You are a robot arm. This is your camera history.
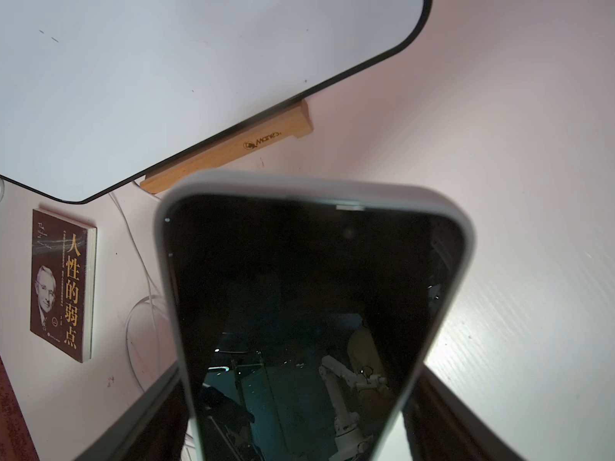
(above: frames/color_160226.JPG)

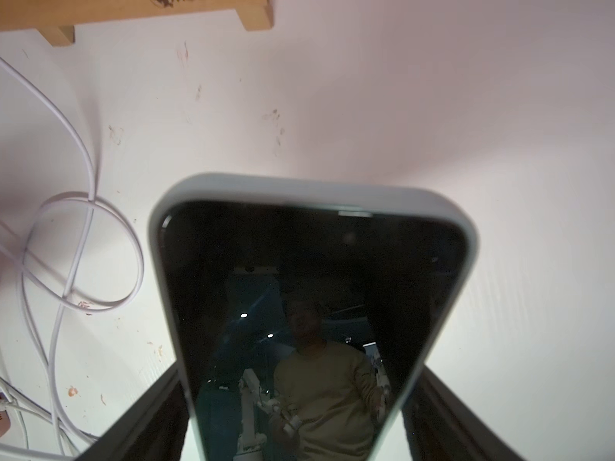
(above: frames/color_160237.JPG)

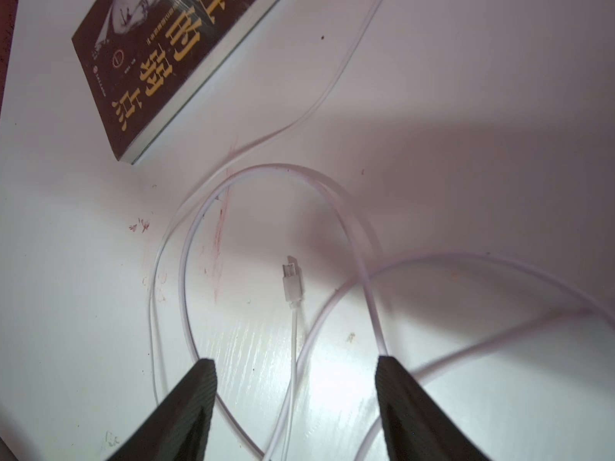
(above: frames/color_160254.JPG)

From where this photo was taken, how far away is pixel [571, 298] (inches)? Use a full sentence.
Pixel [571, 298] sits 4.8 inches from the camera.
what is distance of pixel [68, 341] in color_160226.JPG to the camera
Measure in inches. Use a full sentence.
Pixel [68, 341] in color_160226.JPG has a depth from the camera of 16.0 inches.
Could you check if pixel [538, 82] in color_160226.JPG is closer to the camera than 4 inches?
No
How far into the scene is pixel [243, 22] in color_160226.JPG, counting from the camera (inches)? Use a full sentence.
The image puts pixel [243, 22] in color_160226.JPG at a depth of 6.3 inches.
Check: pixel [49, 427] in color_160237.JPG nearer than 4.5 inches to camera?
No
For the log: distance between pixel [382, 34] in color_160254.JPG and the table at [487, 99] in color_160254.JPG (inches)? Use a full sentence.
Taking depth into account, pixel [382, 34] in color_160254.JPG and the table at [487, 99] in color_160254.JPG are 2.7 inches apart.
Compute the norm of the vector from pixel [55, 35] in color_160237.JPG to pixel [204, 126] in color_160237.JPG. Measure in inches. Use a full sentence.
Measured in 3D, the distance from pixel [55, 35] in color_160237.JPG to pixel [204, 126] in color_160237.JPG is 4.9 inches.
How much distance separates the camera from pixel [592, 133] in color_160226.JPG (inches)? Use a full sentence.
Pixel [592, 133] in color_160226.JPG is at a depth of 7.9 inches.
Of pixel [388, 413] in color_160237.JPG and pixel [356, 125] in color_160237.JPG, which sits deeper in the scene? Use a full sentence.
Comparing pixel [356, 125] in color_160237.JPG and pixel [388, 413] in color_160237.JPG, the more distant object is pixel [356, 125] in color_160237.JPG.
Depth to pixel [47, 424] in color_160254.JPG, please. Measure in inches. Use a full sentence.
The depth of pixel [47, 424] in color_160254.JPG is 10.2 inches.
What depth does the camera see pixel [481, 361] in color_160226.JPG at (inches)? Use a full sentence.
Seen from the camera, pixel [481, 361] in color_160226.JPG lies at a depth of 9.3 inches.
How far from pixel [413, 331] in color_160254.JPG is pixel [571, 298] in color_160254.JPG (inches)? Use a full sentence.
The actual distance between pixel [571, 298] in color_160254.JPG and pixel [413, 331] in color_160254.JPG is close to 2.7 inches.
